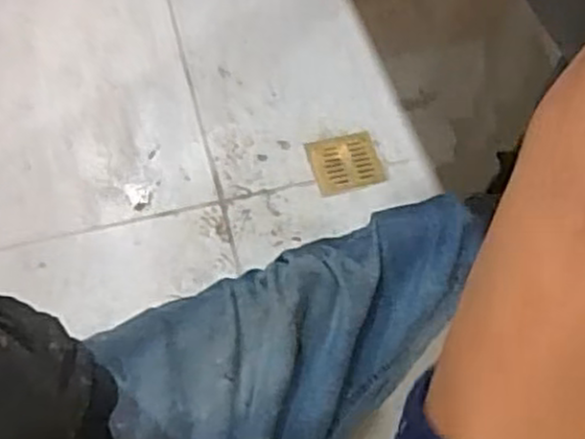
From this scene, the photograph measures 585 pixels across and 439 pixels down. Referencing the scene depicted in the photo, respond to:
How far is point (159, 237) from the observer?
102.8cm

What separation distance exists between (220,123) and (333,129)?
176mm

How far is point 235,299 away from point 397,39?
0.73m

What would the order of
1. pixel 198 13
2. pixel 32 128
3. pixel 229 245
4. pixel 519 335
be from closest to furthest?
pixel 519 335 → pixel 229 245 → pixel 32 128 → pixel 198 13

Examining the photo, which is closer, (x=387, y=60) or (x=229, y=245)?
(x=229, y=245)

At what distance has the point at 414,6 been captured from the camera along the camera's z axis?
1230 mm

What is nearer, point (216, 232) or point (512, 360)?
point (512, 360)

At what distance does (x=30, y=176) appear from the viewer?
110.2 cm

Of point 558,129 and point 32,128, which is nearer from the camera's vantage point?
point 558,129

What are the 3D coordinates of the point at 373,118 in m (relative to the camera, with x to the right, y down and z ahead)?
(0.129, -0.161, 1.136)

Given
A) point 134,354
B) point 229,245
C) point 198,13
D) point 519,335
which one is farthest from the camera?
point 198,13

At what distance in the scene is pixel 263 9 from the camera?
49.79 inches

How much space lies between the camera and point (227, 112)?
3.759ft

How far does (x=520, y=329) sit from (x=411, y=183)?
93.4 centimetres

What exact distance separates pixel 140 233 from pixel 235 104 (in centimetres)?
26.3

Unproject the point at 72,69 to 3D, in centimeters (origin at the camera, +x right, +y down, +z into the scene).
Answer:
(-35.2, -24.4, 118.8)

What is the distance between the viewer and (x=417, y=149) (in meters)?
1.13

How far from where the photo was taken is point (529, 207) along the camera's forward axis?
0.17 m

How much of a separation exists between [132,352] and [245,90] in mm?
651

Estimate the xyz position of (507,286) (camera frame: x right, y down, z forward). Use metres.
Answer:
(0.050, 0.015, 0.167)

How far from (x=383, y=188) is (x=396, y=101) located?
16.8 centimetres

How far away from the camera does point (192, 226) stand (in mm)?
1034

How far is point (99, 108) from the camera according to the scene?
3.797ft
